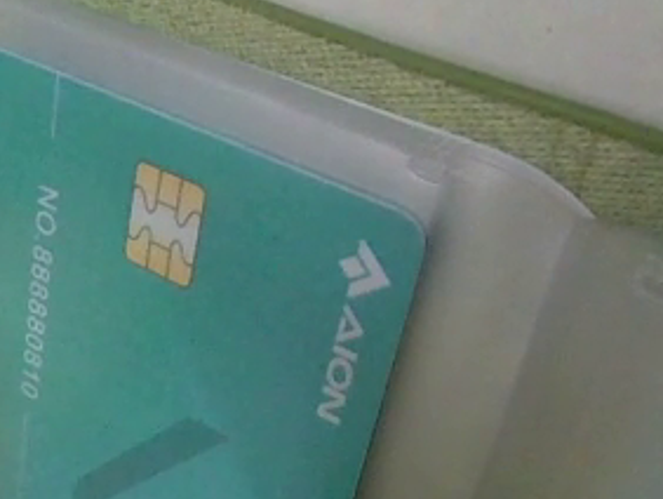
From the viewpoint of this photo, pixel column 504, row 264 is 3.2 inches away.
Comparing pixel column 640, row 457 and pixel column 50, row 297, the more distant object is pixel column 50, row 297.
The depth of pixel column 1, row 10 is 3.9 inches.
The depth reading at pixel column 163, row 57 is 3.6 inches.
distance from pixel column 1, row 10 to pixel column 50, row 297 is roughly 1.2 inches
